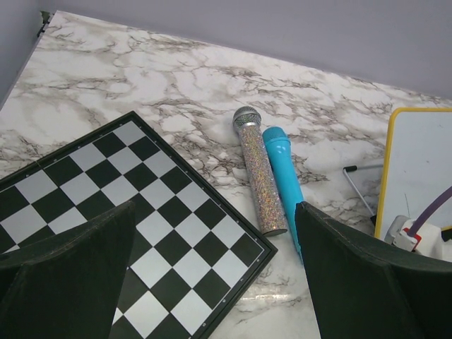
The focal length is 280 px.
(1) Suppose the blue microphone stays put and the gripper edges right from the camera's view. Does the gap between them shrink?
Solution: yes
(2) If y increases upward from the bottom of the image, is the y of the glittery grey cylinder at (272,220) minus the y of the blue microphone negative or positive?
Solution: negative
